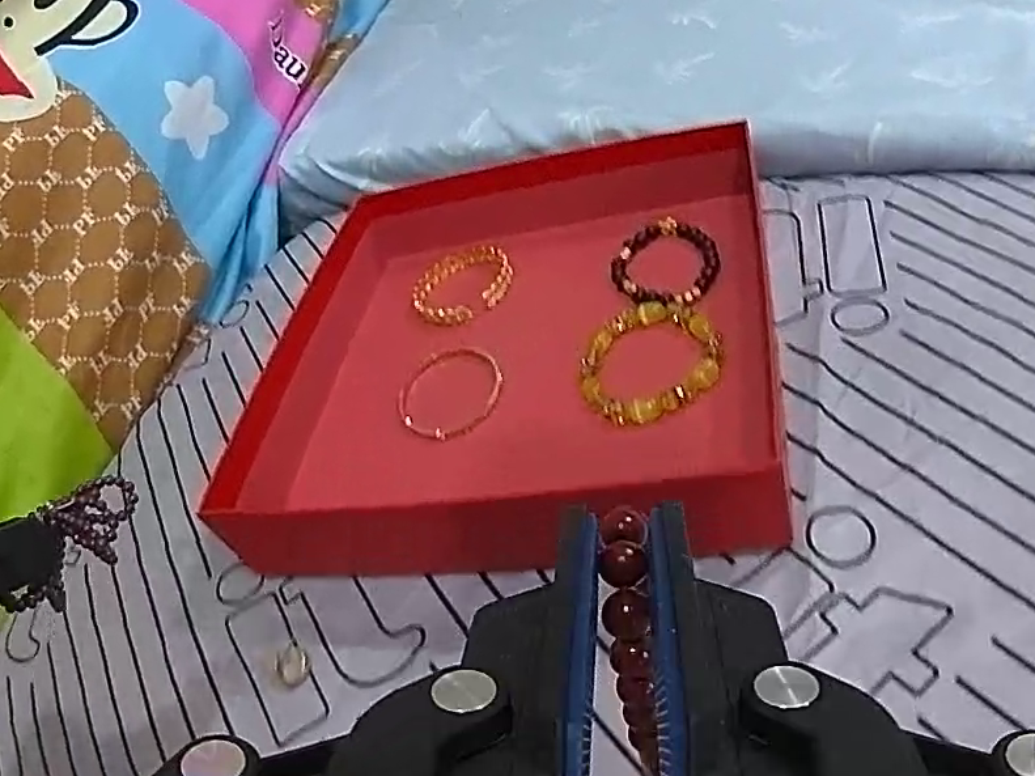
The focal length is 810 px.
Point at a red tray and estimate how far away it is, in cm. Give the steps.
Pixel: (318, 483)
Endpoints: (261, 377), (774, 334)
Span in pixels = sqrt((774 - 261)^2 + (377 - 334)^2) = 515 px
Real span ≈ 24.6 cm
Distance = focal length * real span / span in pixels = 810 * 24.6 / 515 = 38.7 cm
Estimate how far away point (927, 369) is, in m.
0.33
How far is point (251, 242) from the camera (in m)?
0.57
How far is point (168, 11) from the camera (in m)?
0.52
